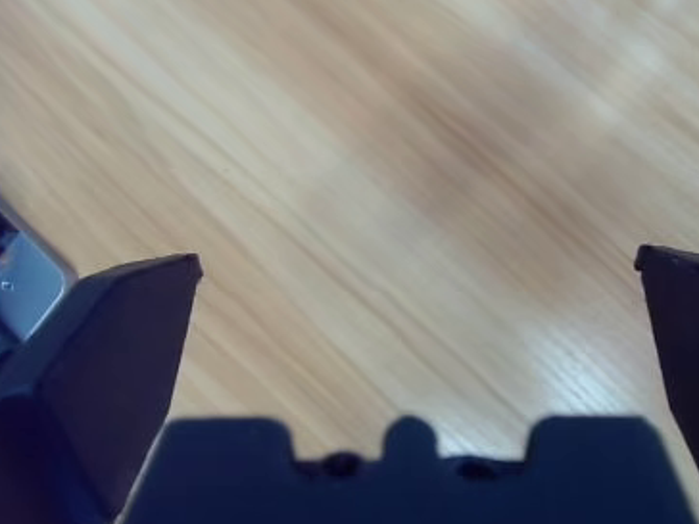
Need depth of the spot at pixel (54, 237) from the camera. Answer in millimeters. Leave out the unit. 309
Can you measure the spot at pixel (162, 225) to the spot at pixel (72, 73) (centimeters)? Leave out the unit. 9.2
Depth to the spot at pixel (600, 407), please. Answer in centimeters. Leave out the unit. 23.2
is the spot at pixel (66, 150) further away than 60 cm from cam no
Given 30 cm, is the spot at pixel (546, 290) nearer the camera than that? yes
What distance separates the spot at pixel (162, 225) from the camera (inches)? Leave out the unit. 11.5
